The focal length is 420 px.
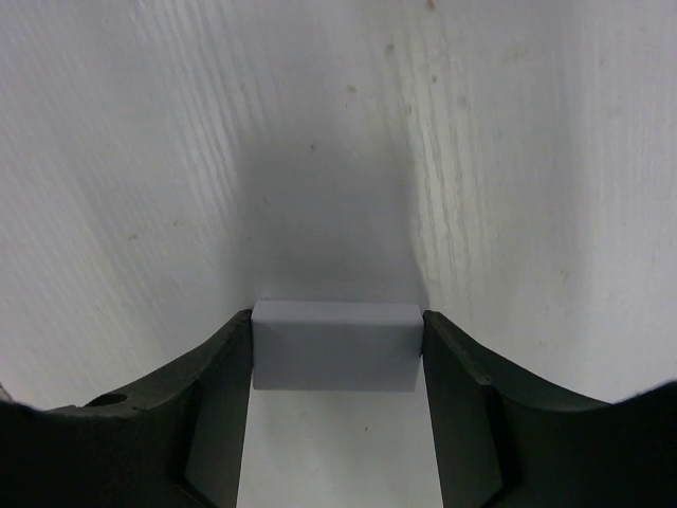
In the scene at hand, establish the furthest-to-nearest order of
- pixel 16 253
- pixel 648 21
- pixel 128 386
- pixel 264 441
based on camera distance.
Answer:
pixel 264 441 → pixel 16 253 → pixel 648 21 → pixel 128 386

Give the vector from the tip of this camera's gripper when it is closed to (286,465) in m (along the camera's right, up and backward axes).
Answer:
(-0.025, -0.070, -0.028)

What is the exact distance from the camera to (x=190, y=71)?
0.388ft

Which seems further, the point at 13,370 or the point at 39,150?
the point at 13,370

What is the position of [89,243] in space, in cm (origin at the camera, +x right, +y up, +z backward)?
(-8.5, 0.6, -13.6)

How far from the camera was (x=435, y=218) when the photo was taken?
13.7cm

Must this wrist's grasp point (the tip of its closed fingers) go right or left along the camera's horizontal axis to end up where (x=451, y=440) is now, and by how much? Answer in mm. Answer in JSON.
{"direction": "right", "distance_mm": 27}

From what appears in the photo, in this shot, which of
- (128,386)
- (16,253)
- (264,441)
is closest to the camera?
(128,386)

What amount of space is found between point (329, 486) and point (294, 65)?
0.17m

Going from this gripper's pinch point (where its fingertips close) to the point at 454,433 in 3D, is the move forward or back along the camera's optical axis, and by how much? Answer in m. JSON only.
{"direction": "back", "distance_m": 0.051}

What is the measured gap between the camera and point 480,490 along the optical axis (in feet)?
0.27

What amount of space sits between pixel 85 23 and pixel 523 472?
5.82 inches

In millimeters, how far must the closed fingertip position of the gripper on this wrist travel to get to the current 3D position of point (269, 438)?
68

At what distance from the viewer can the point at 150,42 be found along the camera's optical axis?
11.5cm

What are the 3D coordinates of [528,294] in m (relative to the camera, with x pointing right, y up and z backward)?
(0.065, -0.012, -0.149)

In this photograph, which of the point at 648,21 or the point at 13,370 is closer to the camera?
the point at 648,21

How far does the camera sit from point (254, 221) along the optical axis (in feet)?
0.45

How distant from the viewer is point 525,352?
0.521ft

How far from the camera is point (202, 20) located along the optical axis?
0.11 m

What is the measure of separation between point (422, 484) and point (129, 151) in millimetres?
176

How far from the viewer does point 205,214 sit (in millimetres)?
134

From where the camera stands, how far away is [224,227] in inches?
5.35

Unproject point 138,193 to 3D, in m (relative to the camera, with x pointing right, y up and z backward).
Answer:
(-0.066, 0.021, -0.131)

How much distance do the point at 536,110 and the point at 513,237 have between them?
0.04 meters

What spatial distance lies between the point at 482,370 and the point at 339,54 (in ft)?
0.30
